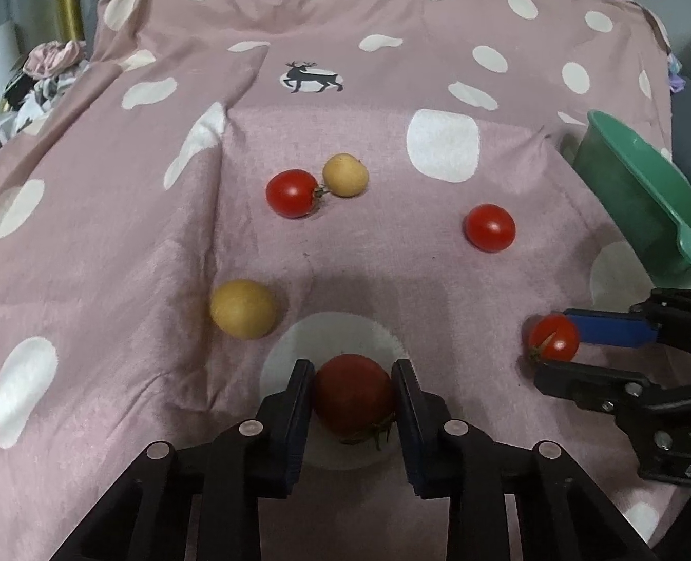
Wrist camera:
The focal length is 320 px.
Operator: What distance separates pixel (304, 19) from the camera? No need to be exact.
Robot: Around 15 in.
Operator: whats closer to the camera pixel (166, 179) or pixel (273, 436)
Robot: Pixel (273, 436).
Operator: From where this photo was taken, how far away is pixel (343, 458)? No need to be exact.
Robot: Around 4 in.
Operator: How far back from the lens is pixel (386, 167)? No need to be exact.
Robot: Around 8 in.
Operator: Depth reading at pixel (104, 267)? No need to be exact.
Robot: Around 6 in.
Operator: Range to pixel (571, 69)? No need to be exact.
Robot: Around 16 in.
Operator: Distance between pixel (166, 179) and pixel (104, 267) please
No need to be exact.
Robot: Around 3 in.
